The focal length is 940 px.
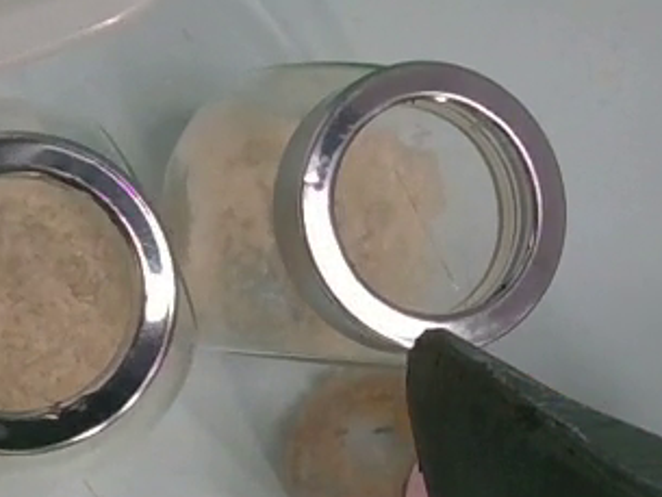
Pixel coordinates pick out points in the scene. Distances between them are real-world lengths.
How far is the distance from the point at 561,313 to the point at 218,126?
6.19 inches

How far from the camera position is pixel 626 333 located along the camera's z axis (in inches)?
14.49

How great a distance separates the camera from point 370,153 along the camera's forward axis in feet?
1.014

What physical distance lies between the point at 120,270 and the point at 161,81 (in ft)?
0.414

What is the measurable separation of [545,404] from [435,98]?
0.123m

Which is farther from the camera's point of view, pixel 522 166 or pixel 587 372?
pixel 587 372

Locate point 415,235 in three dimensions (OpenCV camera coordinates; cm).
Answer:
(2.6, -0.4, 31.9)

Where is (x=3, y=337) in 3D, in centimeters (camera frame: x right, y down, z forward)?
(-6.9, 1.9, 19.0)

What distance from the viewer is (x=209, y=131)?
268 millimetres

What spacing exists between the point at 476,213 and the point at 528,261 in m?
0.115

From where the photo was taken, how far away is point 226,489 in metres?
0.308

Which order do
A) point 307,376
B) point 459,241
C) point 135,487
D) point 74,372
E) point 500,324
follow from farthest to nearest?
1. point 459,241
2. point 307,376
3. point 135,487
4. point 500,324
5. point 74,372

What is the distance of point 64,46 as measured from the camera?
0.196m

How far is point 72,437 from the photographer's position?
191mm

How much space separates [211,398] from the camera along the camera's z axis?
30.8 cm

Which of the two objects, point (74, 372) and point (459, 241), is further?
point (459, 241)

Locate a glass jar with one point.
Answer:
[22, 289]

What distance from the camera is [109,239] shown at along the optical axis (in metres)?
0.198
